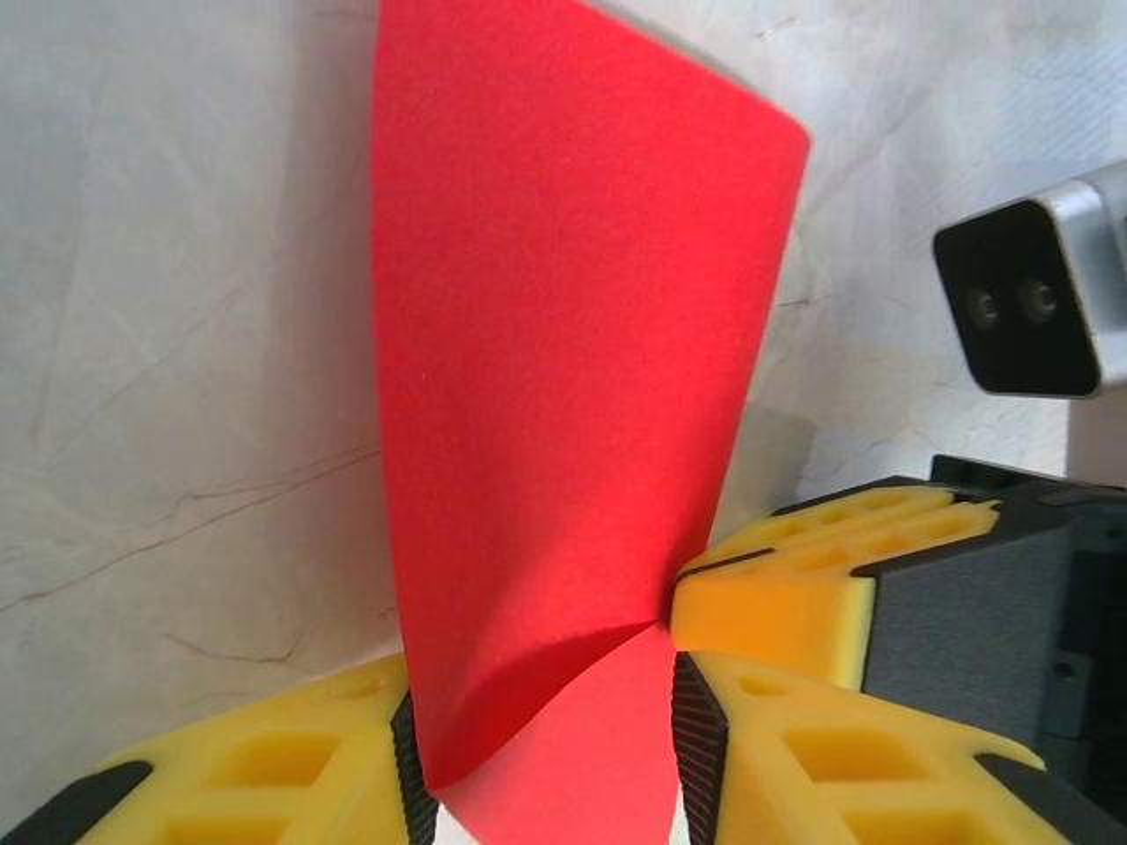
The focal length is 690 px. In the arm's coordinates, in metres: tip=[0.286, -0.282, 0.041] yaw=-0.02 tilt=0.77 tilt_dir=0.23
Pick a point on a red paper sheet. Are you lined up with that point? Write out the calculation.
Red paper sheet: pixel (585, 194)
Going straight down, the gripper lands at: (479, 633)
Offset right in the picture ≈ 0.024 m
Offset up in the picture ≈ 0.064 m
Picture right, in the arm's axes = (cos(yaw), sin(yaw)) = (cos(-0.02), sin(-0.02)) = (1.000, -0.020)
Picture up, in the arm's axes = (-sin(yaw), cos(yaw)) = (0.020, 1.000)
Move = offset right × picture right + offset up × picture up = 0.024 × (1.000, -0.020) + 0.064 × (0.020, 1.000) = (0.025, 0.064) m
New position = tip + move = (0.286, -0.282) + (0.025, 0.064) = (0.311, -0.218) m
Length of the move = √(0.025² + 0.064²) = 0.069 m
Lined up (within 0.02 m)? 0.069 ≥ 0.02, so no
